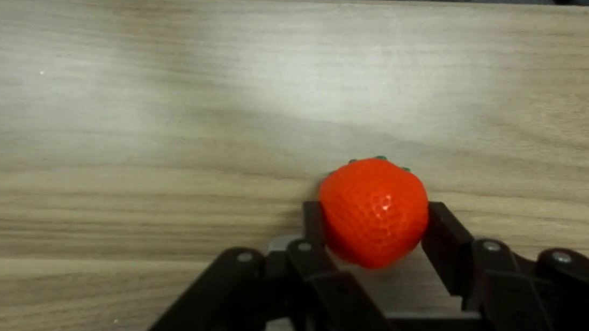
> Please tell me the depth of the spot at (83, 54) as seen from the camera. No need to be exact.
184 mm.
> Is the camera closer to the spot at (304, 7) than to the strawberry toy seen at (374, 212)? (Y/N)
N.
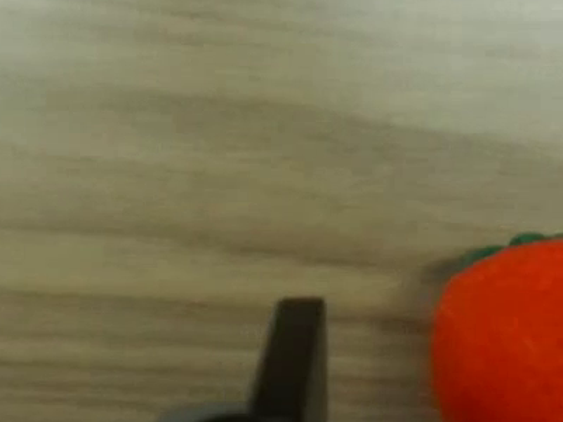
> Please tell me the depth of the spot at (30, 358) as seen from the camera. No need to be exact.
213 mm.
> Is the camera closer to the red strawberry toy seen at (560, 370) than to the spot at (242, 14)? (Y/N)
Y.
